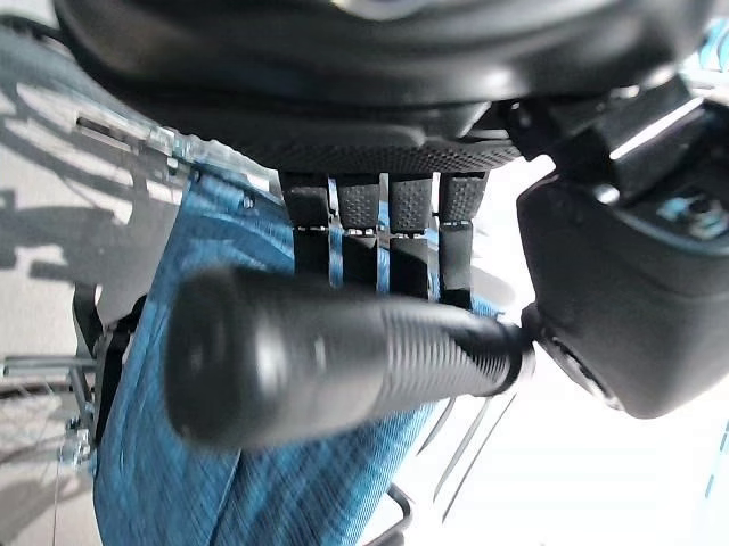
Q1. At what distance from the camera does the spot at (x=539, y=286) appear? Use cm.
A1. 8.0

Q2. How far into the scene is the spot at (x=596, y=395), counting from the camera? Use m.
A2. 0.088

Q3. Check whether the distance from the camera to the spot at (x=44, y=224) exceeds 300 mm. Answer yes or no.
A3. Yes

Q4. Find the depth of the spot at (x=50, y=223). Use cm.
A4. 58.8

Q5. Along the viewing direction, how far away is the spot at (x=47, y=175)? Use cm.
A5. 56.0

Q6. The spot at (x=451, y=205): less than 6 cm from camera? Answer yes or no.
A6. No

